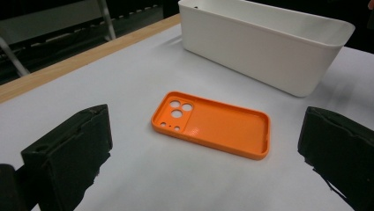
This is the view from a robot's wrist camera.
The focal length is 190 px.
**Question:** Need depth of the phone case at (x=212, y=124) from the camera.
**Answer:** The phone case at (x=212, y=124) sits about 10.4 in away.

